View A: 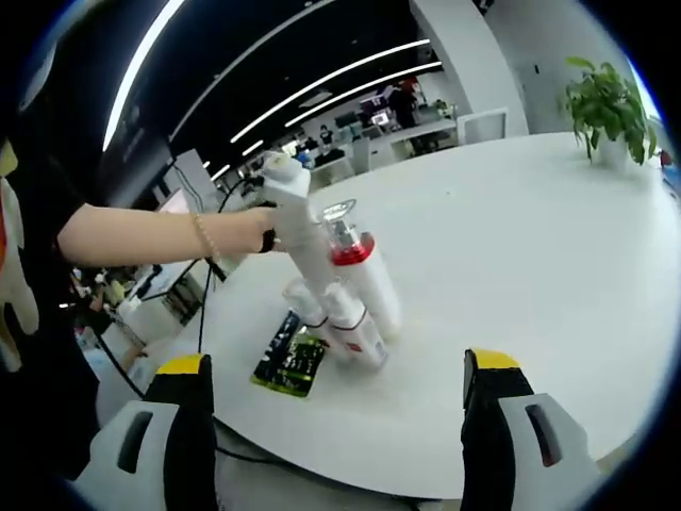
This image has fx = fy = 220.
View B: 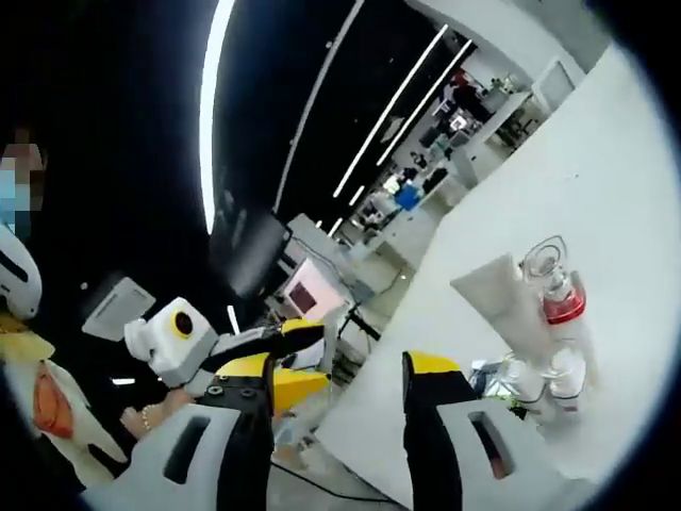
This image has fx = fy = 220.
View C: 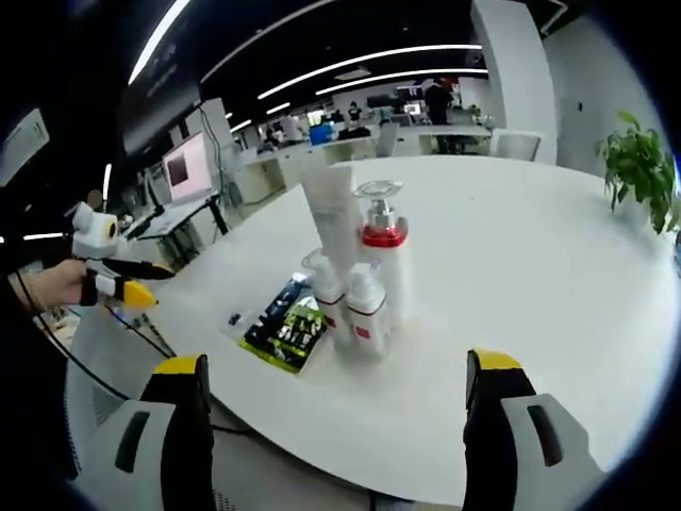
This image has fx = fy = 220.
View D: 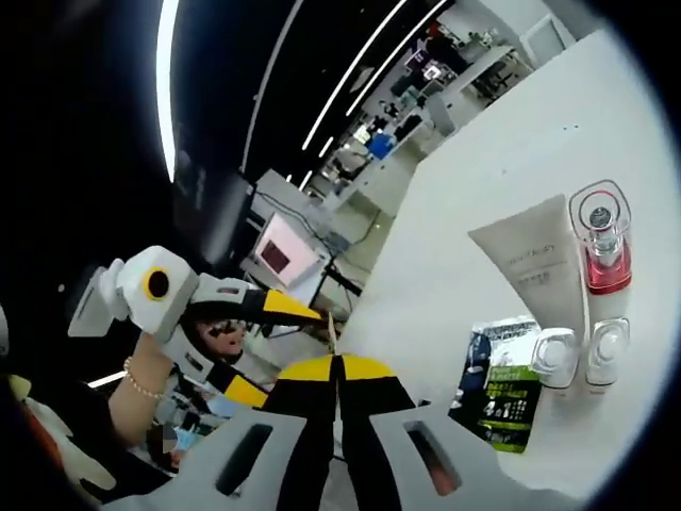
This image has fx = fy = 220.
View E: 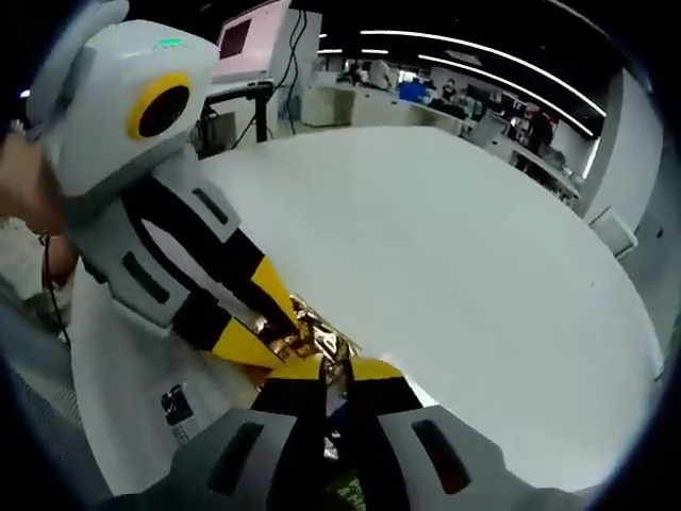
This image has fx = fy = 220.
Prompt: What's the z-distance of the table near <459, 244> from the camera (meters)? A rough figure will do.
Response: 0.23

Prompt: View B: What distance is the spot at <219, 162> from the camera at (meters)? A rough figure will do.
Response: 2.35

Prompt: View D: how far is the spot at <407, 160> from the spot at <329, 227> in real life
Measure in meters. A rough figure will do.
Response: 1.98

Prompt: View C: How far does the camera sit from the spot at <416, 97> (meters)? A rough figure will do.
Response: 3.79

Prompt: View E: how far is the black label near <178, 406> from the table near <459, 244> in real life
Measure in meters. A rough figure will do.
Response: 0.29

